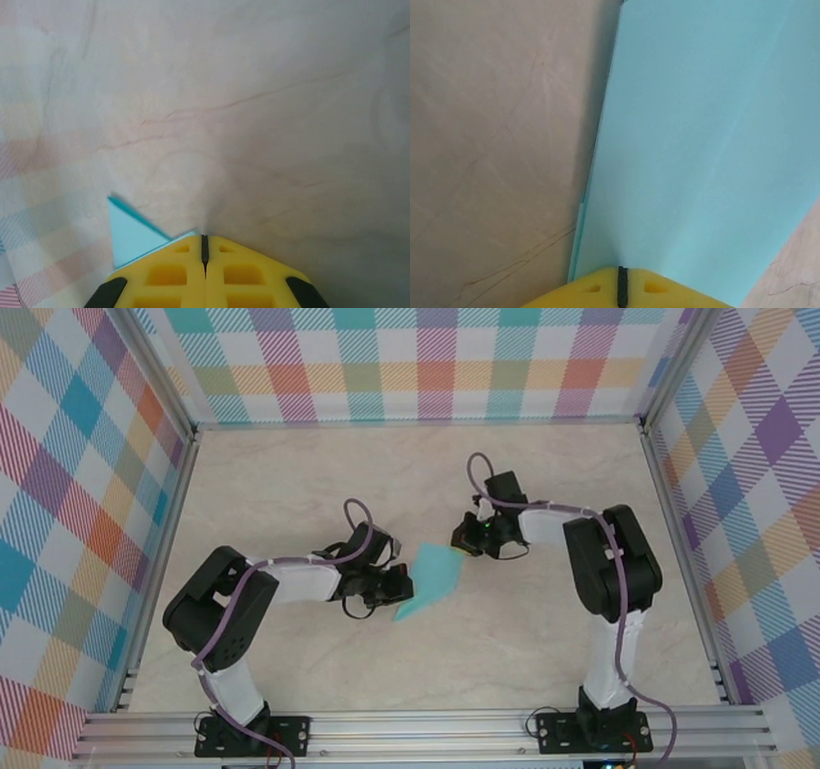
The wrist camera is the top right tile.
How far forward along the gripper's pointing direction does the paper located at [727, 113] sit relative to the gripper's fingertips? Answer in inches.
Something like 1.3in.
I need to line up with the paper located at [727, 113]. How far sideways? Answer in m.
Roughly 0.031m right for the paper located at [727, 113].
